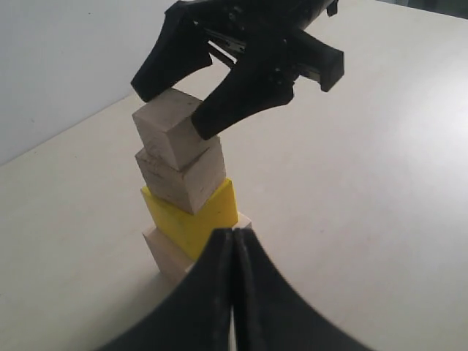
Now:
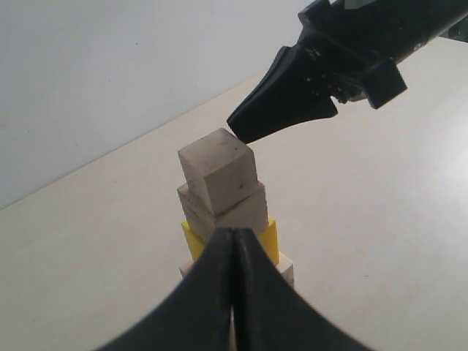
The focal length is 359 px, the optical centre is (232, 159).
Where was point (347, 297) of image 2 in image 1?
[306, 251]
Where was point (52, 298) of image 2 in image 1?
[18, 273]
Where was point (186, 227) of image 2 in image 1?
[147, 193]
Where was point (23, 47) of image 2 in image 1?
out of view
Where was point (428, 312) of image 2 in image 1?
[379, 258]
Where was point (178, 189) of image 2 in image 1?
[136, 156]
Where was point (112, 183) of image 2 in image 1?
[74, 158]
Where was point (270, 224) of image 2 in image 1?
[227, 183]
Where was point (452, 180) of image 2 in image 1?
[402, 138]
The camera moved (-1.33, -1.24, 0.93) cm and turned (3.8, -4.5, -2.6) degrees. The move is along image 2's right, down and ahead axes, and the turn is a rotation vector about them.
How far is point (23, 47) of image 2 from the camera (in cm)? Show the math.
Same point in image 1: out of view, so can't triangulate
Estimated depth ≈ 51.8 cm
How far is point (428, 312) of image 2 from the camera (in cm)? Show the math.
Same point in image 1: (379, 258)
Lens distortion: small
Corrected for the turn = (379, 258) rotated by (-3.8, 4.5, 2.6) degrees = (411, 296)
Shift in x = 411 - 428 = -17 px
Pixels from centre = 411 - 232 = 179 px
Depth = (focal length * move right - pixels from centre * move ahead) / shift = (359 * (-1.33) - 179 * 0.93) / (-17) = (-477.47 - 166.47) / (-17) = -643.94 / (-17) = 37.9 cm
